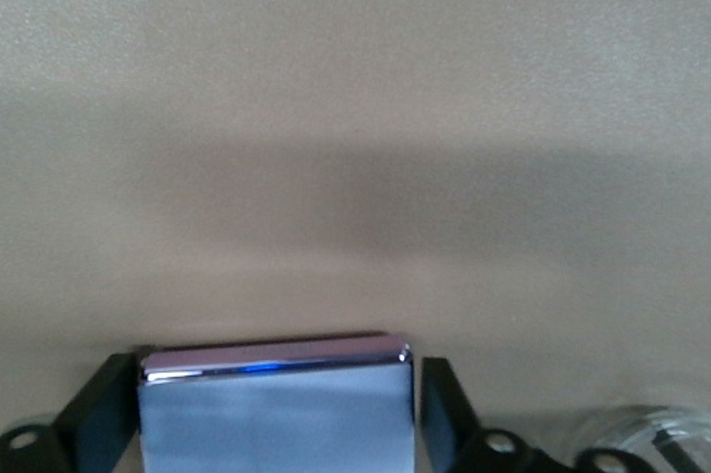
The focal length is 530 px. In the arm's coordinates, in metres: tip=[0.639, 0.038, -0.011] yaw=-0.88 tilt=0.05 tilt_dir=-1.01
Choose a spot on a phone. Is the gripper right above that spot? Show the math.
Phone: pixel (303, 425)
Spot straight below the gripper: (284, 374)
Gap right in the image ~ 0.005 m
Gap up in the image ~ -0.004 m
Image right, in the arm's axes = (cos(yaw), sin(yaw)) = (cos(-0.88), sin(-0.88)) = (0.637, -0.771)
Image up, in the arm's axes = (-sin(yaw), cos(yaw)) = (0.771, 0.637)
Move = gap right * image right + gap up * image up = 0.005 * (0.637, -0.771) + (-0.004) * (0.771, 0.637) = (0.000, -0.006) m
Target = tip + move = (0.639, 0.038) + (0.000, -0.006) = (0.639, 0.032) m
Length of the move = sqrt(0.000**2 + (-0.006)**2) = 0.006 m
Lined up (within 0.02 m)? 0.006 < 0.02, so yes
